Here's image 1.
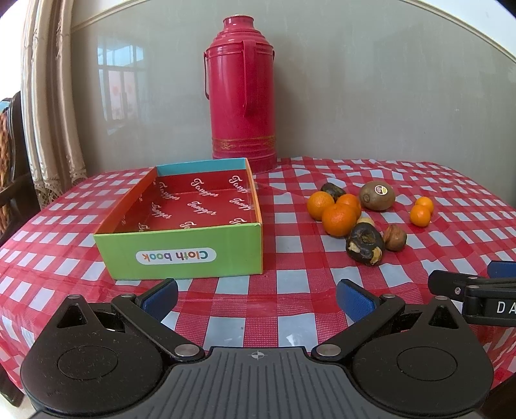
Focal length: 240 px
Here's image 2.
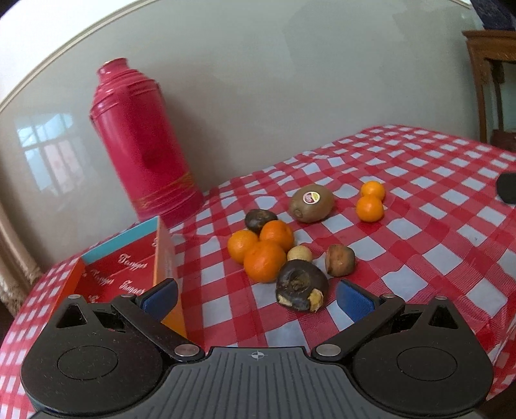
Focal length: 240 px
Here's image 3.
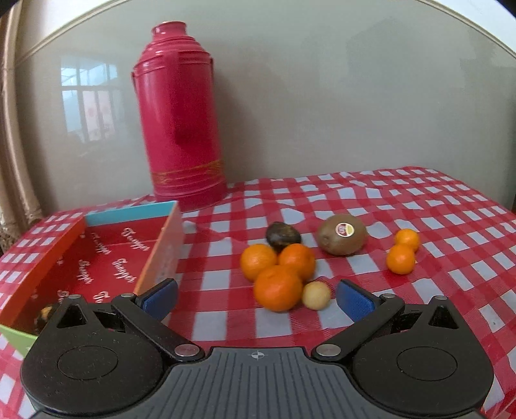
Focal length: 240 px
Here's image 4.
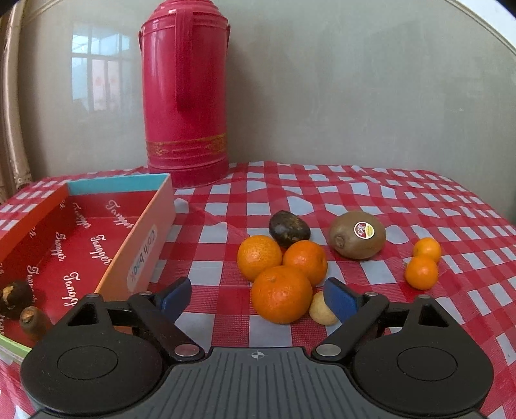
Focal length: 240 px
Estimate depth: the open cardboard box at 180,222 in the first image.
325 mm.

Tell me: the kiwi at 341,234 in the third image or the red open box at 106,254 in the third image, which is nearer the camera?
The kiwi.

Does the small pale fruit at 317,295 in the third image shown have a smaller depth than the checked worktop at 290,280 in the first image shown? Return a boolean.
True

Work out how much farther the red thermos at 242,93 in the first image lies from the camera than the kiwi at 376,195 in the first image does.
96 mm.

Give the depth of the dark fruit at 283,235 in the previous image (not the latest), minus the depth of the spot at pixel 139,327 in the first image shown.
210 mm.

